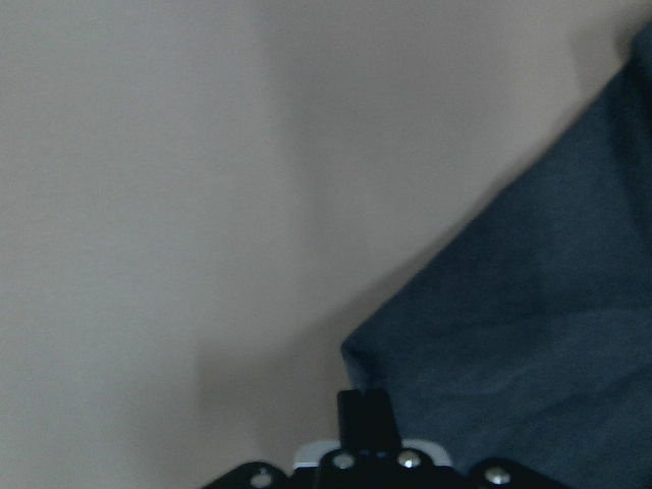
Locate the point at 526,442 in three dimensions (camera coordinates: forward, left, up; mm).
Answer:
(185, -78, -76)

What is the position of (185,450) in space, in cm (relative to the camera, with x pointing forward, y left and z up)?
(18.4, 5.5, -7.9)

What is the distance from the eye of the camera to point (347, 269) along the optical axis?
183 millimetres

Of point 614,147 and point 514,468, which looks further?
point 614,147

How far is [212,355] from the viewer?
0.598 ft

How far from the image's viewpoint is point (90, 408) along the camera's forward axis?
181 millimetres

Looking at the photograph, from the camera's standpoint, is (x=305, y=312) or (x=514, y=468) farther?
(x=305, y=312)

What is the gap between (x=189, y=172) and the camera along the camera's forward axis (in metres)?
0.176

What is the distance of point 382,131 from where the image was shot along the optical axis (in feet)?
0.585

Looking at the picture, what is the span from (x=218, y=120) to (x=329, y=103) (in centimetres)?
4.2

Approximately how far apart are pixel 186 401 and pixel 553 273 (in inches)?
5.90

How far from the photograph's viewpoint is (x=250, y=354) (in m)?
0.183

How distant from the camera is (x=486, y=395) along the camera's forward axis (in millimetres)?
181

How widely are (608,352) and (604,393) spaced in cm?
1.7

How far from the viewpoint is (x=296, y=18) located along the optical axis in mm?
173

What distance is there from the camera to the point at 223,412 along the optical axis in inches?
7.25

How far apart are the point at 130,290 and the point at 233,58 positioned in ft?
0.309

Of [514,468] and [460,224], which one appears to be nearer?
[514,468]

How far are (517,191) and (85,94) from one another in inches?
6.49

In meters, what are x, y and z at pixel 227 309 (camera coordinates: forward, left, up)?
(0.181, 0.038, -0.024)

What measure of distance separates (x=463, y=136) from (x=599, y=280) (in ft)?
0.253
